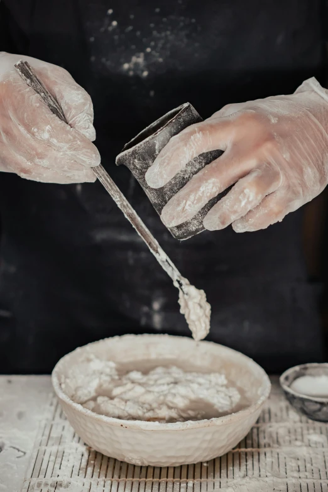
estimated depth of the small metal cup at pixel (150, 151) (centimetres):
71
the small metal cup at pixel (150, 151) width across (centimetres):
8
the white ceramic bowl distance from lens (centimetres):
70
max dimension of the white ceramic bowl (centimetres):
18
